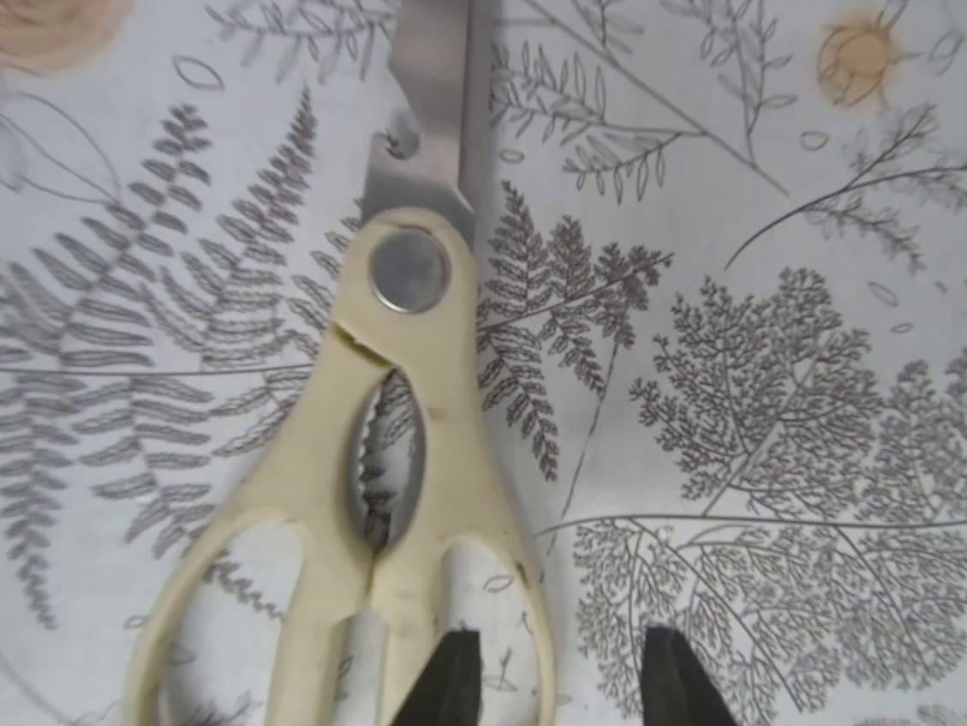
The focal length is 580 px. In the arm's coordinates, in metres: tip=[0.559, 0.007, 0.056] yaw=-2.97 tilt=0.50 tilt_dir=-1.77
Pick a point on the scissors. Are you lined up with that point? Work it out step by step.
Scissors: at (406, 295)
Going straight down, the gripper lands at: (540, 591)
Gap right in the image ≈ -0.028 m
Gap up in the image ≈ 0.057 m
Image right, in the arm's axes = (cos(yaw), sin(yaw)) = (cos(-2.97), sin(-2.97)) = (-0.985, -0.171)
Image up, in the arm's axes = (-sin(yaw), cos(yaw)) = (0.171, -0.985)
Move = gap right × image right + gap up × image up = -0.028 × (-0.985, -0.171) + 0.057 × (0.171, -0.985) = (0.037, -0.051) m
Target = tip + move = (0.559, 0.007) + (0.037, -0.051) = (0.596, -0.044) m
Distance to move = √(0.037² + (-0.051)²) = 0.063 m
Lined up (within 0.02 m)? 0.063 ≥ 0.02, so no
